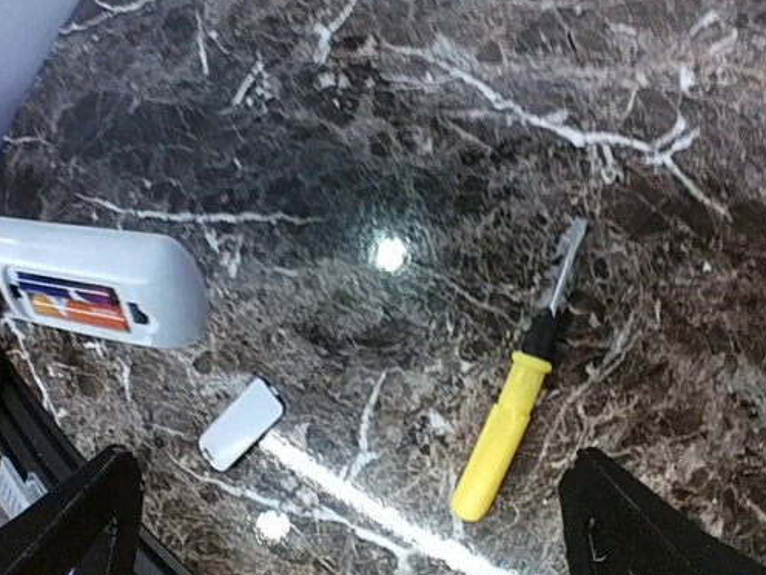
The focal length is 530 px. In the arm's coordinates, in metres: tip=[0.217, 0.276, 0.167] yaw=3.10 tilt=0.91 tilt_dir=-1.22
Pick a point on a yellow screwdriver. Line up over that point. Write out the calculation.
Yellow screwdriver: at (501, 433)
Where the gripper would land: (498, 441)
Offset right in the image ≈ 0.001 m
Offset up in the image ≈ 0.003 m
Image right, in the arm's axes = (cos(yaw), sin(yaw)) = (cos(3.10), sin(3.10)) = (-0.999, 0.042)
Image up, in the arm's axes = (-sin(yaw), cos(yaw)) = (-0.042, -0.999)
Move = offset right · image right + offset up · image up = 0.001 · (-0.999, 0.042) + 0.003 · (-0.042, -0.999) = (-0.001, -0.003) m
Target = tip + move = (0.217, 0.276) + (-0.001, -0.003) = (0.216, 0.273) m
Length of the move = √((-0.001)² + (-0.003)²) = 0.003 m
Lined up to begin with (within 0.02 m)? 0.003 < 0.02, so yes
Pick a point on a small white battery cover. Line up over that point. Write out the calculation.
Small white battery cover: at (255, 410)
Where the gripper would land: (498, 441)
Offset right in the image ≈ -0.142 m
Offset up in the image ≈ 0.015 m
Image right, in the arm's axes = (cos(yaw), sin(yaw)) = (cos(3.10), sin(3.10)) = (-0.999, 0.042)
Image up, in the arm's axes = (-sin(yaw), cos(yaw)) = (-0.042, -0.999)
Move = offset right · image right + offset up · image up = -0.142 · (-0.999, 0.042) + 0.015 · (-0.042, -0.999) = (0.141, -0.021) m
Target = tip + move = (0.217, 0.276) + (0.141, -0.021) = (0.358, 0.255) m
Length of the move = √(0.141² + (-0.021)²) = 0.143 m
Lined up to begin with (within 0.02 m)? 0.143 ≥ 0.02, so no
